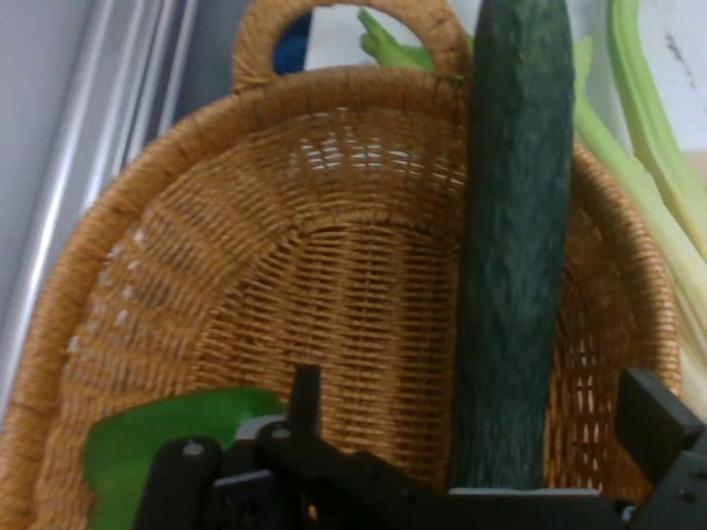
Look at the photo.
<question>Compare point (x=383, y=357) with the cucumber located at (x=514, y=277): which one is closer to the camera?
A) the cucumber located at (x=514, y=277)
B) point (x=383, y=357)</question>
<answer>A)</answer>
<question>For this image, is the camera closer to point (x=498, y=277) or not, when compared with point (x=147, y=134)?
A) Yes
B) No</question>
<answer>A)</answer>
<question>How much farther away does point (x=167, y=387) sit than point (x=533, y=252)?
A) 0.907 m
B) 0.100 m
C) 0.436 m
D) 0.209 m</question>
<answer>B)</answer>
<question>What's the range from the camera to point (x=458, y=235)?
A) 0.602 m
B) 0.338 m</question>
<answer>B)</answer>
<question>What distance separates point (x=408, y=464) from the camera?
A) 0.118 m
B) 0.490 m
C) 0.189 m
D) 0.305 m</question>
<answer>D)</answer>
